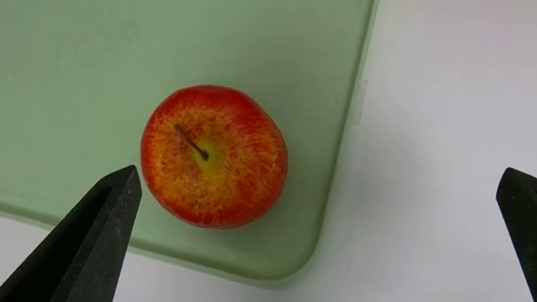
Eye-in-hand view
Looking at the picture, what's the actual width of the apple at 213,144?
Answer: 0.075 m
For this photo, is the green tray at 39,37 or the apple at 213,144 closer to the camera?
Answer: the apple
